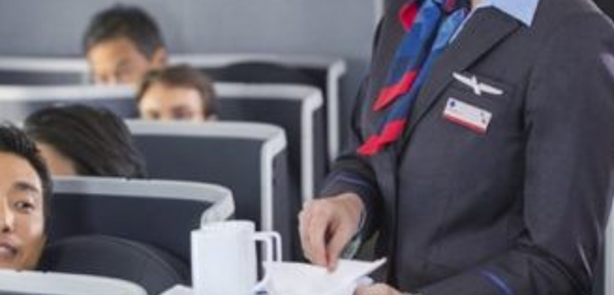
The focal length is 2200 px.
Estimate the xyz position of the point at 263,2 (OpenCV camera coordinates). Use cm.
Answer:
(-19, -64, 976)

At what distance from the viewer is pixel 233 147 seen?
5770mm

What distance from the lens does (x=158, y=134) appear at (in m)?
5.88

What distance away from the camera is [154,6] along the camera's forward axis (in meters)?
9.83

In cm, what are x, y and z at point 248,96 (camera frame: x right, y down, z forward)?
(-20, -17, 739)

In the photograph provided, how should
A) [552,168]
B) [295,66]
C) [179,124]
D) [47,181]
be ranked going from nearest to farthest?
[552,168]
[47,181]
[179,124]
[295,66]

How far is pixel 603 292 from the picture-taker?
17.1 feet

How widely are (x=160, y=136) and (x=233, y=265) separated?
2.49 metres

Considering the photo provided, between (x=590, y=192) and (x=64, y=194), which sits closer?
(x=590, y=192)

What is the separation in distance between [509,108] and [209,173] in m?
2.64

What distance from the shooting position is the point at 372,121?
3458 mm

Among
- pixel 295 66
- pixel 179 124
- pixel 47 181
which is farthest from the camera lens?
pixel 295 66

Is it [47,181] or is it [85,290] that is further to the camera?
[47,181]

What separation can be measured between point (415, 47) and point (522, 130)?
0.23 metres

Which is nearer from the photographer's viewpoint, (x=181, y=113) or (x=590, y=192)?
(x=590, y=192)

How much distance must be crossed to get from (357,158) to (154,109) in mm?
3265

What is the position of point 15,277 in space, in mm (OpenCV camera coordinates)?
(-466, 208, 3513)

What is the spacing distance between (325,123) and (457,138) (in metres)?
5.62

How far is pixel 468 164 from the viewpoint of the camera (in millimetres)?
3267

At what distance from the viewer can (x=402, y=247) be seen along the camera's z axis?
3.40 meters

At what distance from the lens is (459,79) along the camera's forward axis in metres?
3.27

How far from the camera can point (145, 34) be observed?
8177 millimetres

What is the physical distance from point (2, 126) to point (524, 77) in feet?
5.50
